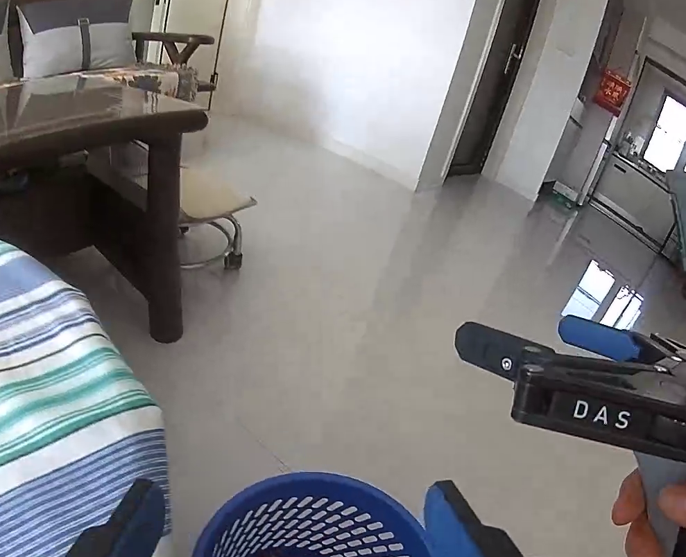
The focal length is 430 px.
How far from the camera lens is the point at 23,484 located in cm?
13.2

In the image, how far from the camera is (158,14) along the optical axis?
2.657 meters

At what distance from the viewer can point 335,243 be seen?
1.434 m

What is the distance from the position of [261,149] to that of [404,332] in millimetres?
1488

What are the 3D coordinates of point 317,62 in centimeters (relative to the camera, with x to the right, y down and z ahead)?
(-11.3, -130.7, 230.9)

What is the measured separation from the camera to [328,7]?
2129 millimetres

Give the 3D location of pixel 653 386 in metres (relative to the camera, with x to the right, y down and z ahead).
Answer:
(0.110, 0.030, 0.117)

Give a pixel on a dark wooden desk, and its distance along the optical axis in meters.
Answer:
[23,132], 0.441 meters

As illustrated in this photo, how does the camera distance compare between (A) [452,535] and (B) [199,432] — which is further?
(B) [199,432]

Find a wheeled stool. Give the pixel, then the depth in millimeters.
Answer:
(210, 208), 941 millimeters

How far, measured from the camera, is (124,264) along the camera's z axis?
83.2 centimetres

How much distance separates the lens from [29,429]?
0.509 ft

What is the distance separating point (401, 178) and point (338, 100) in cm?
58.9

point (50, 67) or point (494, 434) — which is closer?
point (494, 434)

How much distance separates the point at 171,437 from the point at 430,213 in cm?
164.8

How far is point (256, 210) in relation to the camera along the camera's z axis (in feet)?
4.894

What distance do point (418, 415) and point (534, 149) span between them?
2.787 meters

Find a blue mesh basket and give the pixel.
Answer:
(321, 485)

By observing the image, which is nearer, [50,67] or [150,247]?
[150,247]

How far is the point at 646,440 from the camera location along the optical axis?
0.344 feet
